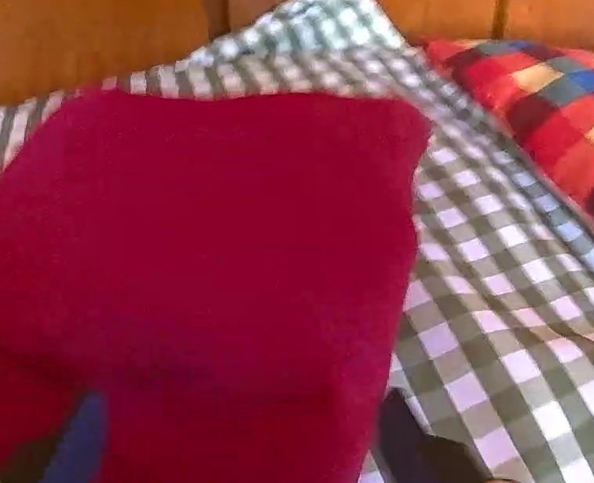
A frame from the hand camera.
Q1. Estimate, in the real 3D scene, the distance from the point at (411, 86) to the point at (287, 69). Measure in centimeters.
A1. Just about 12.7 centimeters.

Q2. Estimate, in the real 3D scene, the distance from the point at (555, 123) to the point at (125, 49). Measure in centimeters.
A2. Just about 42.6 centimeters.

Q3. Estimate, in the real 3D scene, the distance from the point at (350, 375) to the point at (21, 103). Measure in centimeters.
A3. Just about 49.3 centimeters.

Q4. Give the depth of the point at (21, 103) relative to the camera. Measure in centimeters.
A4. About 46.0 centimeters.

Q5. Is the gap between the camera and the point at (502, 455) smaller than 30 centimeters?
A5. Yes.

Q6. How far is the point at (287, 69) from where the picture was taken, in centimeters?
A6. Looks like 48.0 centimeters.

